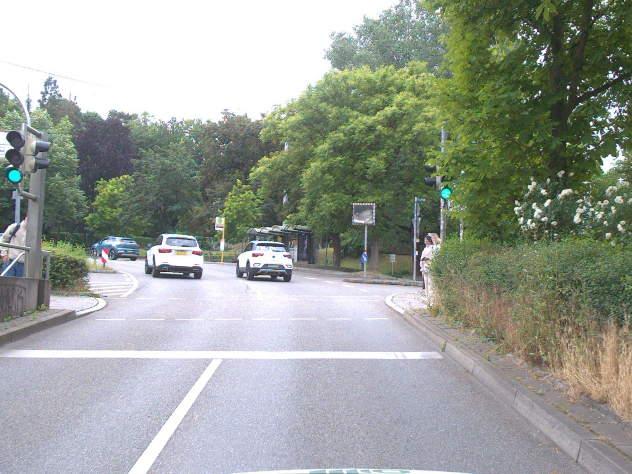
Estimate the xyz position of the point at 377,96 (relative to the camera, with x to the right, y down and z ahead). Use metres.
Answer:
(3.36, -7.26, 34.56)

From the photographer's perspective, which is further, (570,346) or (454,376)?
(454,376)

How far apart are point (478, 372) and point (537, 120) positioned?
5.69 meters

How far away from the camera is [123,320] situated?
37.8 ft

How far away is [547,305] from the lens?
258 inches

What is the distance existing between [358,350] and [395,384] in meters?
1.88

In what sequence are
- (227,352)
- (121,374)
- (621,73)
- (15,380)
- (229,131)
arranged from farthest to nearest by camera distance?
(229,131)
(621,73)
(227,352)
(121,374)
(15,380)

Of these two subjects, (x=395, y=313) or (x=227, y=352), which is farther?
(x=395, y=313)

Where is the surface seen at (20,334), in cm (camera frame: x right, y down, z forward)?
(-424, 134, 924)

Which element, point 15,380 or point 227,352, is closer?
point 15,380

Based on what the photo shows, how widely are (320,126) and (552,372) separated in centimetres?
2939

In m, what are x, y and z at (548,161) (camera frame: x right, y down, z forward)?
(3.72, -1.16, 10.14)

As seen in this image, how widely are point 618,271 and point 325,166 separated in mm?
27796

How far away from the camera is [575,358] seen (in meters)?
5.73

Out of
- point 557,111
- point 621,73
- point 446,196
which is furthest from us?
point 446,196

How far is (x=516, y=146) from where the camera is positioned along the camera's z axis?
395 inches

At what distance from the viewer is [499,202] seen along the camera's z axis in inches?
399

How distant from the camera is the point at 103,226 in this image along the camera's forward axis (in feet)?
217

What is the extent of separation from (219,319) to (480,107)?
5852 mm

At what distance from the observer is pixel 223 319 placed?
11814mm

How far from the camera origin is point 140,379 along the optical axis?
6.91m

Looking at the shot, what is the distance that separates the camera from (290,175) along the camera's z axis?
3820 cm

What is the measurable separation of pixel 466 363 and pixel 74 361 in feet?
15.6
